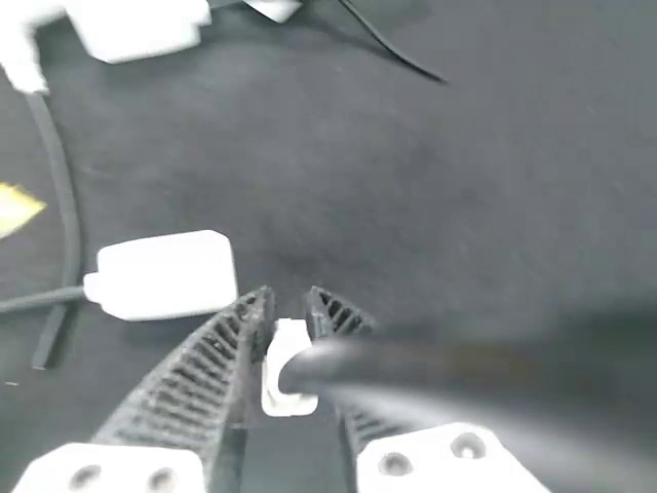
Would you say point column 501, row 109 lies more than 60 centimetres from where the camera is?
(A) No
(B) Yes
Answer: (A) No
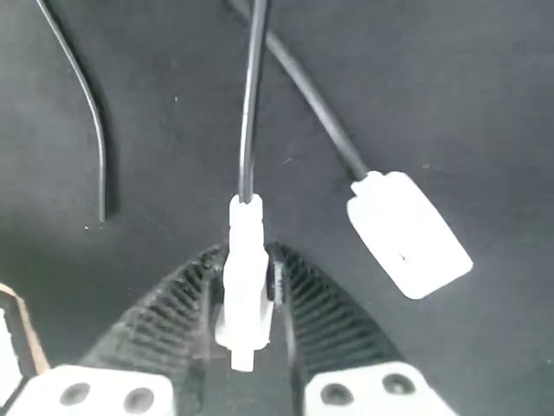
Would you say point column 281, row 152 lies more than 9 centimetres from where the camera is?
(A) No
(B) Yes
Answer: (B) Yes
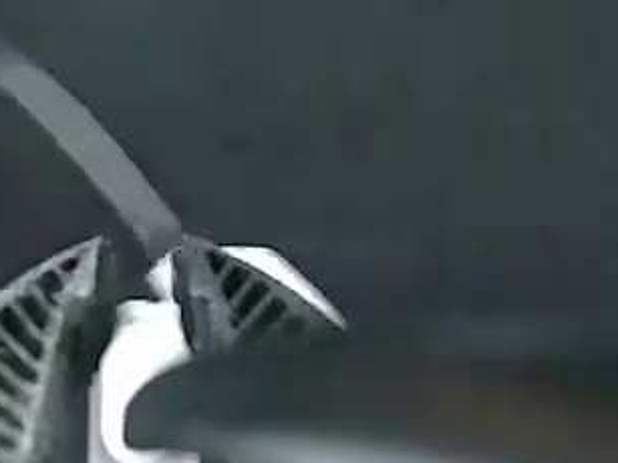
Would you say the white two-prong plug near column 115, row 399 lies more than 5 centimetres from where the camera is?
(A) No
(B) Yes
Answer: (B) Yes
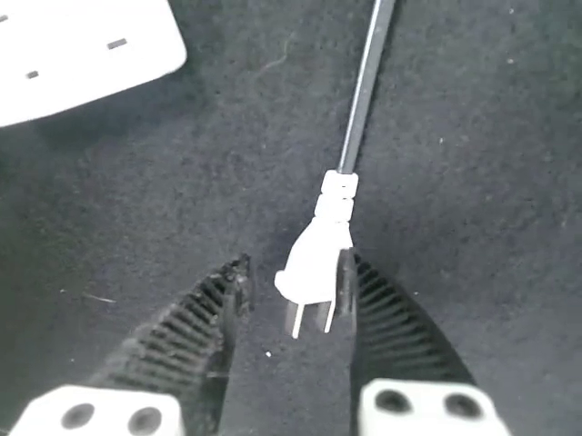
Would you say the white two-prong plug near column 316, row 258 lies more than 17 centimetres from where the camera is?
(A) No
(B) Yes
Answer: (A) No
